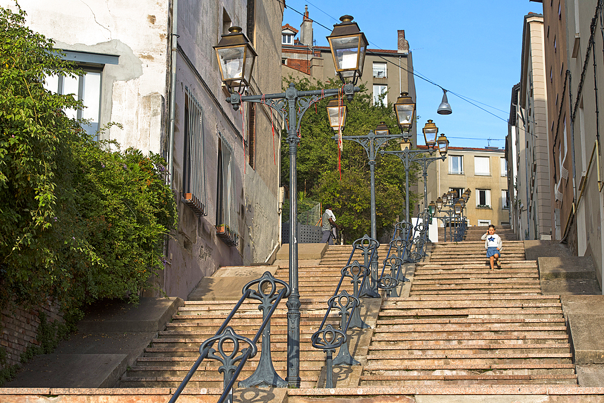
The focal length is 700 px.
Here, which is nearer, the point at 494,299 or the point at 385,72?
the point at 494,299

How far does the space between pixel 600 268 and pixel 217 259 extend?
888cm

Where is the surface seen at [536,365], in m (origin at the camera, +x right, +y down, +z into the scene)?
(2.81, 1.97, 8.39)

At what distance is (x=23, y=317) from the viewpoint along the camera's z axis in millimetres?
9156

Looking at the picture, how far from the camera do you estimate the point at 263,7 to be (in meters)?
23.0

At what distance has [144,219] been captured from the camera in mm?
10852

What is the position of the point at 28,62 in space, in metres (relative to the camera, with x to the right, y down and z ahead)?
(-2.73, -1.39, 6.98)

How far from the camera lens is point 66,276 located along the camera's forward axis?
830 centimetres

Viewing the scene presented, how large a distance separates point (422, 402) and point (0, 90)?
15.6ft

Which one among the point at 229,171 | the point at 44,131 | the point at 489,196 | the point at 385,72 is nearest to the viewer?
the point at 44,131

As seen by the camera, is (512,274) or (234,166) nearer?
(512,274)

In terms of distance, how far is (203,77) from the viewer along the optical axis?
53.2 ft

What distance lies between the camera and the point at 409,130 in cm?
1537

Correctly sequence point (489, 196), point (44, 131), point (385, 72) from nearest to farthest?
point (44, 131) → point (385, 72) → point (489, 196)

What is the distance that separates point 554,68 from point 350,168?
14.8m

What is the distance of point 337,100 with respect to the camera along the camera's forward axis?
47.3ft

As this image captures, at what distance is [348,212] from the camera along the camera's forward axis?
32031mm

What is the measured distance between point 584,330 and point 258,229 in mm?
13701

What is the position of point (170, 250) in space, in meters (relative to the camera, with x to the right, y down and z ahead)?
(-2.60, 0.96, 13.74)

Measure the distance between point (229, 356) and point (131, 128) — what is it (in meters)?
8.59

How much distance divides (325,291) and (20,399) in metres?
8.48

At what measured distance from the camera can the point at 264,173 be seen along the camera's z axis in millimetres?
22953
